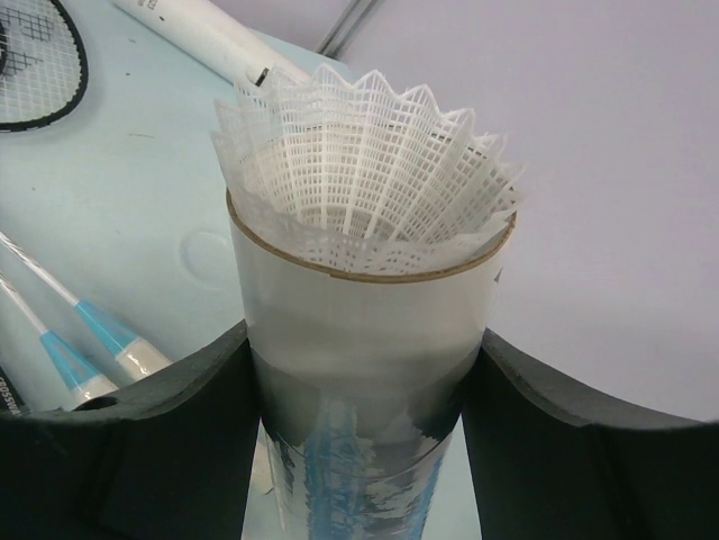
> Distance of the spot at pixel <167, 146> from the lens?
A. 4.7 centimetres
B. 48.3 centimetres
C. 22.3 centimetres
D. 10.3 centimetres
B
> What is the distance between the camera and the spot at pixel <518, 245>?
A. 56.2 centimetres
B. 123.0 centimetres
A
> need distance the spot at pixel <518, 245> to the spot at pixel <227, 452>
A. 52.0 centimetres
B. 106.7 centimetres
A
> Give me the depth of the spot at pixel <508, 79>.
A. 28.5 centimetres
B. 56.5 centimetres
B
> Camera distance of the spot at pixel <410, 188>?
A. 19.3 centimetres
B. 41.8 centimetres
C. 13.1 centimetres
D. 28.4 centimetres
C
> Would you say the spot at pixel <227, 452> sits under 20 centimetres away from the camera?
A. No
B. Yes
B
